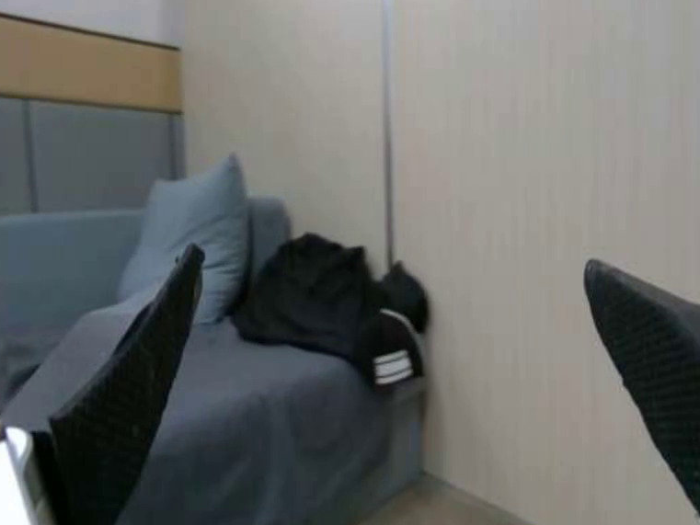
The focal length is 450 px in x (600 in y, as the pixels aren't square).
- distance from camera to the point at x=209, y=179: 135.7cm
- the point at x=234, y=401 depth (from camera): 73.9cm
- the point at x=540, y=62 distance to camera: 83.8cm
- extra depth of the point at x=11, y=90 over the point at x=404, y=472: 57.6cm
- distance between the point at x=234, y=401 and the point at x=540, y=62: 71.8cm
